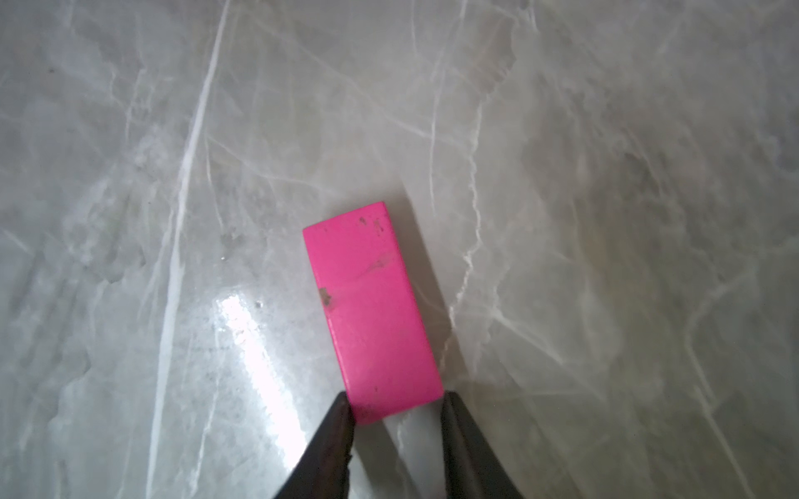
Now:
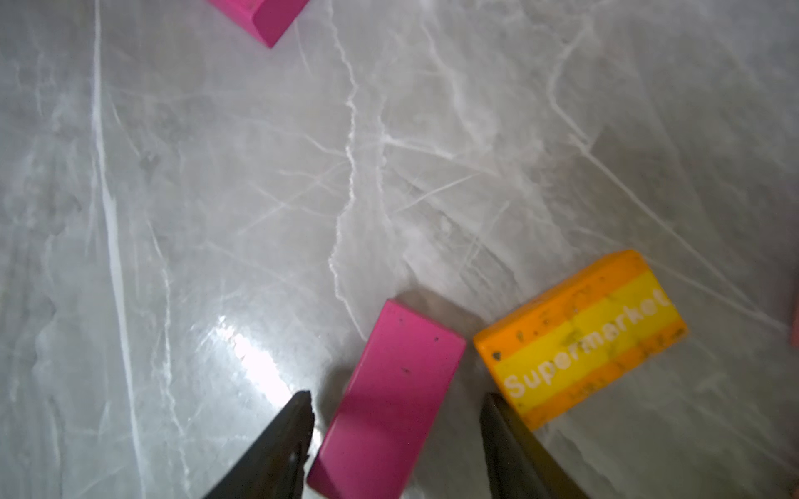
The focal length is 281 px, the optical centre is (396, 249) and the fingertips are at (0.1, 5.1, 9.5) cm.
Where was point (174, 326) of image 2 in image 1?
[214, 435]
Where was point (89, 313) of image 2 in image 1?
[125, 384]
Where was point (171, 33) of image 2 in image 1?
[292, 100]
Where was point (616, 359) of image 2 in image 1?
out of view
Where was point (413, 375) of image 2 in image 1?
out of view
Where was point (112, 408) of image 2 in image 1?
[124, 498]
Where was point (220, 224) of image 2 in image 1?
[291, 341]
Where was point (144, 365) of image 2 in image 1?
[170, 464]
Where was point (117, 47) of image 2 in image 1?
[229, 94]
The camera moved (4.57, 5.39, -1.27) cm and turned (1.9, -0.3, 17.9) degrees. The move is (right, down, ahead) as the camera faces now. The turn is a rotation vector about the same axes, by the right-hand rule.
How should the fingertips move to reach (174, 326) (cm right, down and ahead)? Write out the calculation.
Match in image 1: (214, 435)
Lens distortion: small
Corrected for the turn = (214, 435) rotated by (-1.9, 0.3, -17.9) degrees = (280, 496)
Parallax in y = 496 − 326 = 170 px
Pixels from centre = 496 − 249 = 247 px
Depth = (focal length × move down − pixels from centre × move ahead) ÷ parallax = (281 × 5.39 − 247 × (-1.27)) ÷ 170 = (1514.59 − (-313.69)) ÷ 170 = 1828.28 ÷ 170 = 10.8 cm
Right of the camera = (x − centre x) × depth ÷ focal length = (174 − 396) × 10.8 ÷ 281 = -8.5 cm
Down from the camera = (y − centre y) × depth ÷ focal length = (326 − 249) × 10.8 ÷ 281 = 3.0 cm
From the fingertips = (right, down, depth) − fingertips = (-8.5, 3.0, 10.8) − (0.1, 5.1, 9.5) = (-8.6, -2.1, 1.3) cm
Is that point where the fingertips would close? no
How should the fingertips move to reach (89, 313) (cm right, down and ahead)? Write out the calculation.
Match in image 1: (125, 384)
Lens distortion: small
Corrected for the turn = (125, 384) rotated by (-1.9, 0.3, -17.9) degrees = (179, 473)
Parallax in y = 473 − 313 = 160 px
Pixels from centre = 473 − 249 = 224 px
Depth = (focal length × move down − pixels from centre × move ahead) ÷ parallax = (281 × 5.39 − 224 × (-1.27)) ÷ 160 = (1514.59 − (-284.48)) ÷ 160 = 1799.07 ÷ 160 = 11.2 cm
Right of the camera ≈ -12.3 cm
Down from the camera ≈ 2.4 cm
From the fingertips = (right, down, depth) − fingertips = (-12.3, 2.4, 11.2) − (0.1, 5.1, 9.5) = (-12.4, -2.7, 1.7) cm
Is that point where the fingertips would close? no
